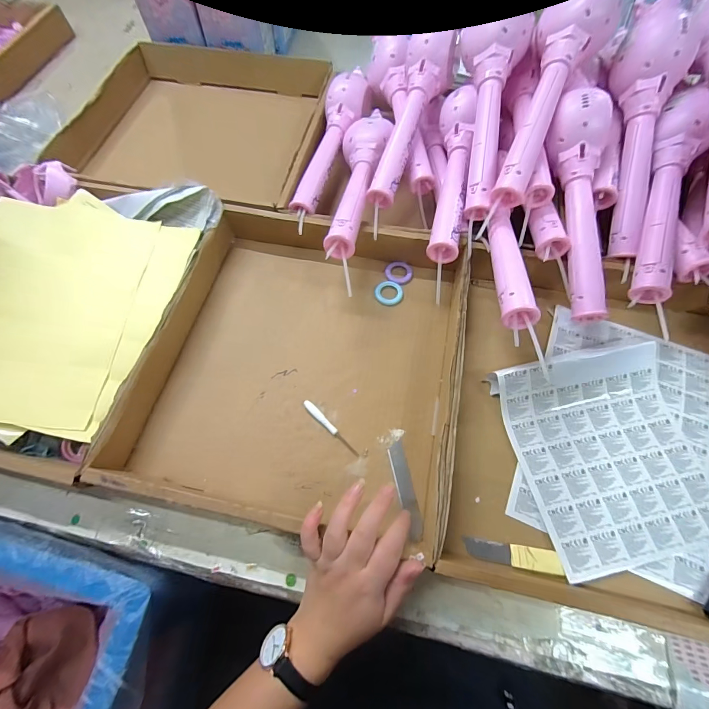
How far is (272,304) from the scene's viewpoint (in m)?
0.48

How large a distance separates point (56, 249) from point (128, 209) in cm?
10.6

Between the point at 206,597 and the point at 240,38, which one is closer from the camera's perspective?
the point at 206,597

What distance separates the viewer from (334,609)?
0.969 feet

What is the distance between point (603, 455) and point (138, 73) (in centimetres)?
99.4

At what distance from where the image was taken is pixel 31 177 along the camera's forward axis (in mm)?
494

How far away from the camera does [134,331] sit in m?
0.44

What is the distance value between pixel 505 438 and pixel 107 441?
1.399ft

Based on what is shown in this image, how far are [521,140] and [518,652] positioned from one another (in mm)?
532

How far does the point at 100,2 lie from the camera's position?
0.84 metres

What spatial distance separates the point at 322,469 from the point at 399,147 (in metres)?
0.43

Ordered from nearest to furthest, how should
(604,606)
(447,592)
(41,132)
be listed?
1. (604,606)
2. (447,592)
3. (41,132)

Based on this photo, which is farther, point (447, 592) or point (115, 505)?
point (115, 505)

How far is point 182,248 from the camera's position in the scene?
0.51 meters

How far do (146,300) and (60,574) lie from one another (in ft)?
1.01

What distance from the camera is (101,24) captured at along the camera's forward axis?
804 millimetres

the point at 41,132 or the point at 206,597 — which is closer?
the point at 206,597

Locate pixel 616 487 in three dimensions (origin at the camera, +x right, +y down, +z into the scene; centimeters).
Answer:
(27.2, 13.9, 36.2)

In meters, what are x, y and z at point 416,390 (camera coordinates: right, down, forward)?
(0.075, 0.043, 0.420)

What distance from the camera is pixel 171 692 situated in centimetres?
39.7

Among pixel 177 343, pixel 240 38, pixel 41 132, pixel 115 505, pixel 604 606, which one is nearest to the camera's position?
pixel 604 606

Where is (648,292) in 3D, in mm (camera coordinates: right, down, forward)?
(334, -71, 396)

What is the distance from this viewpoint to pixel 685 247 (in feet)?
1.31
